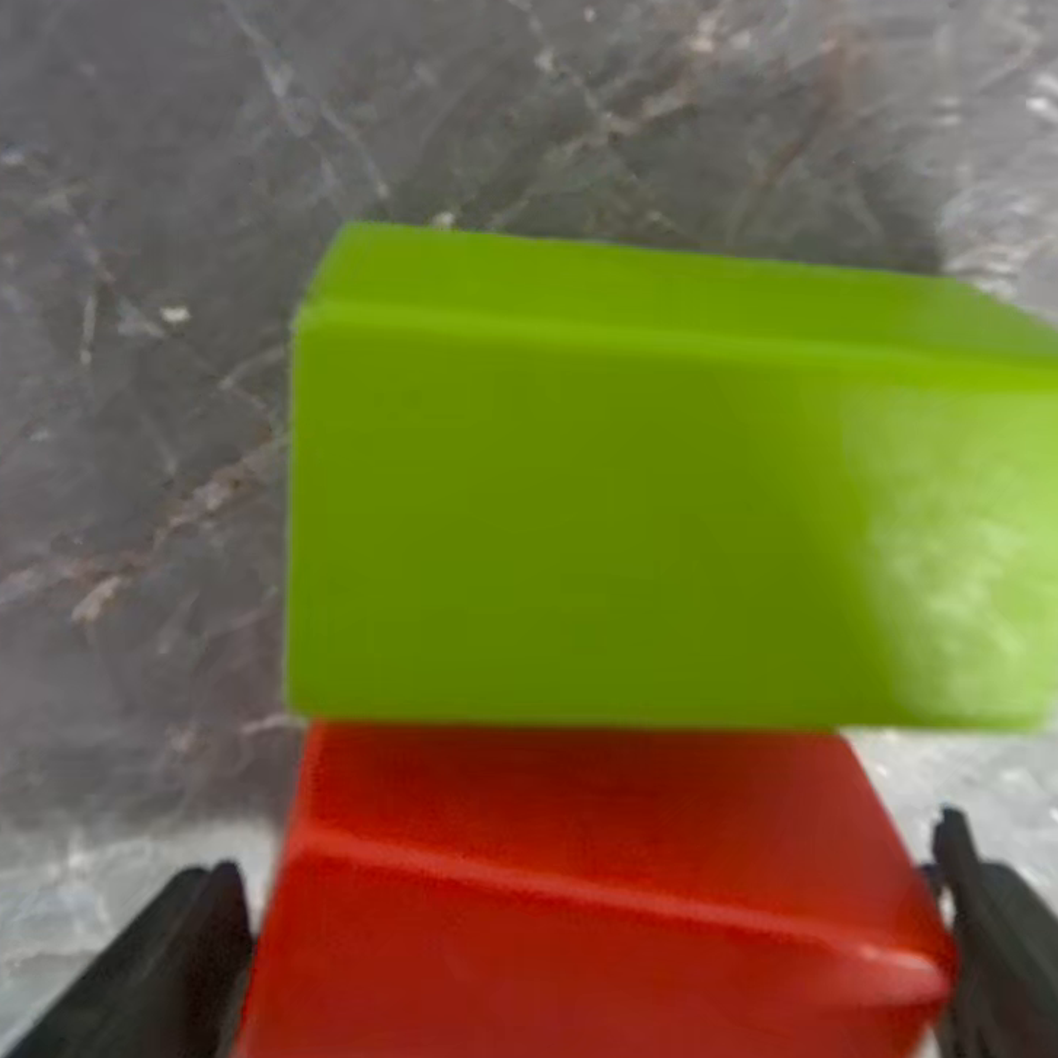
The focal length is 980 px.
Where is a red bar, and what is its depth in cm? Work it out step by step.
Pixel: (571, 988)
Edge pixels: (265, 916), (952, 985)
Size in the image = sqrt((952 - 265)**2 + (985 - 916)**2) = 690 px
Actual size ~ 5.5 cm
Distance from the camera = focal length * actual size / size in the image = 980 * 5.5 / 690 = 7.8 cm
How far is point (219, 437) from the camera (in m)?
0.093
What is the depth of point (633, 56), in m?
0.088
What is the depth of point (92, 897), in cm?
10.6
